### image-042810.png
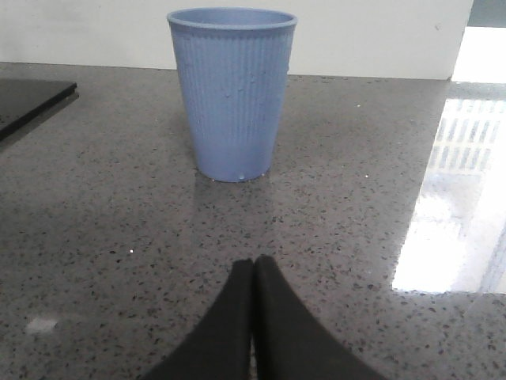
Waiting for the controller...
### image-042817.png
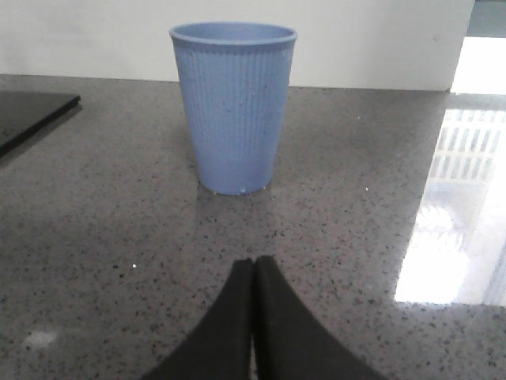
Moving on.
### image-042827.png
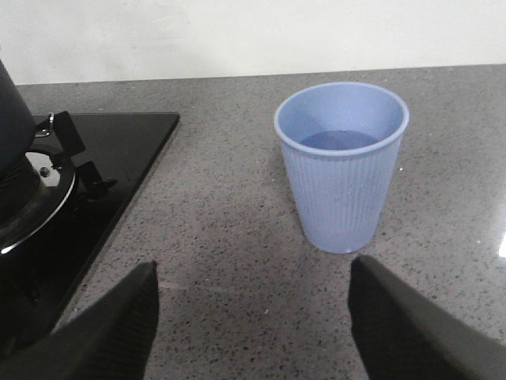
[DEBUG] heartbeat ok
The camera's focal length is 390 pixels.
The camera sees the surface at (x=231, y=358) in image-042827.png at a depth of 0.246 m.
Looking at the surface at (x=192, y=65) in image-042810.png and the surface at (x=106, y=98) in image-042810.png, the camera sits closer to the surface at (x=192, y=65) in image-042810.png.
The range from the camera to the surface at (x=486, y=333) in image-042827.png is 0.237 m.
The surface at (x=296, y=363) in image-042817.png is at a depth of 0.064 m.
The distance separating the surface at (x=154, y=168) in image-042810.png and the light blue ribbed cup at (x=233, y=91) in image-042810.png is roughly 0.096 m.
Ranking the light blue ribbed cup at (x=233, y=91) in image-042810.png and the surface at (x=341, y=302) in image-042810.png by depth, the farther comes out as the light blue ribbed cup at (x=233, y=91) in image-042810.png.
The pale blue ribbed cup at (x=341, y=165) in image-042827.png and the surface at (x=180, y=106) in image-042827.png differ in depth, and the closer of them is the pale blue ribbed cup at (x=341, y=165) in image-042827.png.
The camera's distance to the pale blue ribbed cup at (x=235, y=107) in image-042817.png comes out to 0.239 m.
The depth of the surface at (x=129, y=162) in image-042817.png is 0.324 m.
